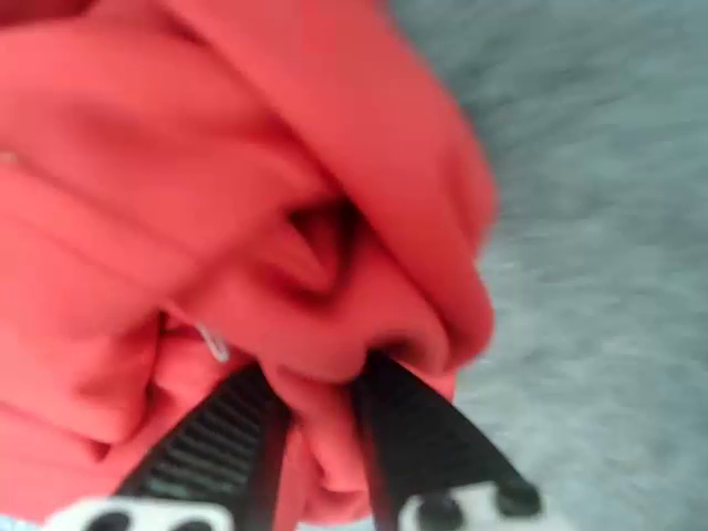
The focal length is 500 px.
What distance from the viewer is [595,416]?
0.163 metres

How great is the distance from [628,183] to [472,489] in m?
0.092

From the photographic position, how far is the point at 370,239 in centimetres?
10.7

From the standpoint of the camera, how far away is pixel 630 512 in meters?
0.181

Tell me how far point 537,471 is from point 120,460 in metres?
0.131

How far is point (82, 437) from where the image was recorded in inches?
4.65

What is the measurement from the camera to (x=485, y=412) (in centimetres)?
16.0

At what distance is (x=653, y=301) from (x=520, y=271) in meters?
0.042

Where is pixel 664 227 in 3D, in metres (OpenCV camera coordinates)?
(0.084, -0.011, 0.135)

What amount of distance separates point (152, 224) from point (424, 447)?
63 millimetres

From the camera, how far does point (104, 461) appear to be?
0.122 metres

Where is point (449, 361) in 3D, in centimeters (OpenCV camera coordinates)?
(2.4, 2.3, 12.3)

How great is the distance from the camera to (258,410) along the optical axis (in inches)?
4.03

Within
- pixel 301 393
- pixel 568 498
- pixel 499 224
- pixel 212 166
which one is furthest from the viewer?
pixel 568 498

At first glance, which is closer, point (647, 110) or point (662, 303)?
point (647, 110)

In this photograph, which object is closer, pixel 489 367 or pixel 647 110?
pixel 647 110

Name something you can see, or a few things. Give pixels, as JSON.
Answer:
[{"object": "red shirt", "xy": [222, 166]}]

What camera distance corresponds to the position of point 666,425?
0.166m
